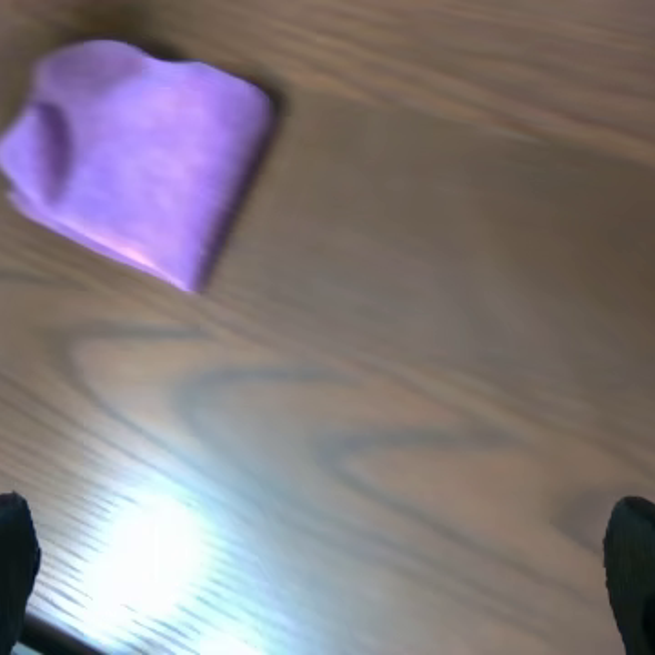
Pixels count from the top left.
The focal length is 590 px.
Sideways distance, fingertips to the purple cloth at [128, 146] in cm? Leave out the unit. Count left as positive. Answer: +11.9
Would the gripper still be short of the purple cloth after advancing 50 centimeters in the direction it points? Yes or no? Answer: No.
